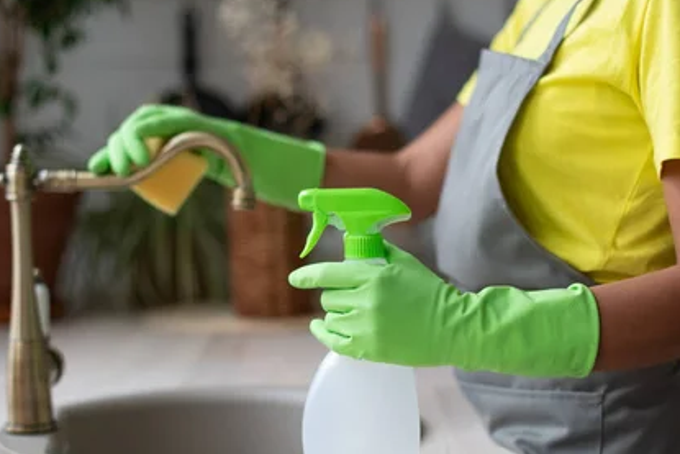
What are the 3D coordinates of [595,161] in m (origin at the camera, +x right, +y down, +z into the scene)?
(0.25, -0.06, 1.22)

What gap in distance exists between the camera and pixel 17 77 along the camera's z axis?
244cm

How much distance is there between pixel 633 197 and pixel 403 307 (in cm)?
34

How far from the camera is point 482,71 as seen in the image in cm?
142

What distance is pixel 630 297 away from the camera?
3.37 feet

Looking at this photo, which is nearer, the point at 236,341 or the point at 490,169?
the point at 490,169

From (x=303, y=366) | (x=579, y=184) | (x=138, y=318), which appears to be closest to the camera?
(x=579, y=184)

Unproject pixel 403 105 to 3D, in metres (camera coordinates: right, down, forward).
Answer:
(0.13, -0.25, 2.59)

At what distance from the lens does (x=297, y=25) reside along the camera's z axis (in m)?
2.52

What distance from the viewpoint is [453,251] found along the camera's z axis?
52.2 inches

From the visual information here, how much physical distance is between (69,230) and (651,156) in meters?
1.35

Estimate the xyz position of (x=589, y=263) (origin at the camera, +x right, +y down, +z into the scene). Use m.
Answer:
(0.25, 0.04, 1.24)

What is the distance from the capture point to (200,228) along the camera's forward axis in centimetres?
243

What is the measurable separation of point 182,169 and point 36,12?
3.19 ft

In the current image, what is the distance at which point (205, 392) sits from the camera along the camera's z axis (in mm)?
1552

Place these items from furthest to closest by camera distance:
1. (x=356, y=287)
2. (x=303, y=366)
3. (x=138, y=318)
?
1. (x=138, y=318)
2. (x=303, y=366)
3. (x=356, y=287)

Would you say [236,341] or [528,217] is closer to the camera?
[528,217]

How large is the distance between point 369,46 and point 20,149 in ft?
4.51

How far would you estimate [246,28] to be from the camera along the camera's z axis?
2.47 metres

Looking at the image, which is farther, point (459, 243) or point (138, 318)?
point (138, 318)

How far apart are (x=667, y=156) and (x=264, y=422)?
669 millimetres

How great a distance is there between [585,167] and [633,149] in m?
0.05

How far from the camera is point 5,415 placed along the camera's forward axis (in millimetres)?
1423
